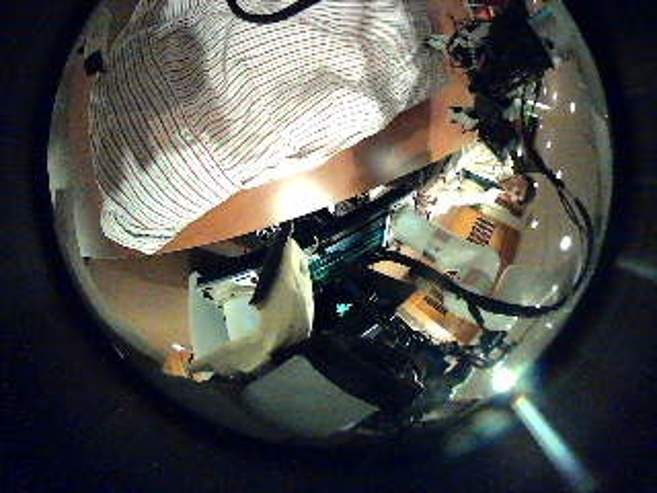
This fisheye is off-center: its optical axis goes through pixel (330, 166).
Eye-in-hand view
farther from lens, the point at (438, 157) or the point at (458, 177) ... the point at (458, 177)
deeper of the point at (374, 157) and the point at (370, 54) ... the point at (374, 157)
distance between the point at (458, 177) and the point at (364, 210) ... 92.5cm
